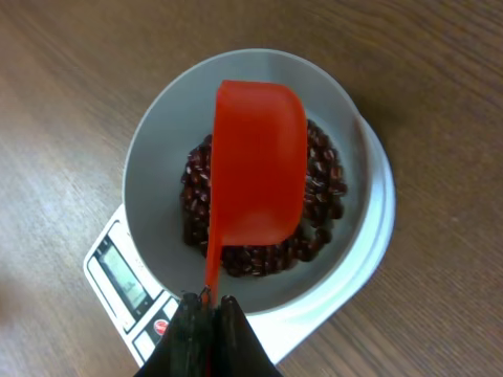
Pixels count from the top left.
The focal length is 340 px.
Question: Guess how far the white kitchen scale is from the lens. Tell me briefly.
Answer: 9.6 in.

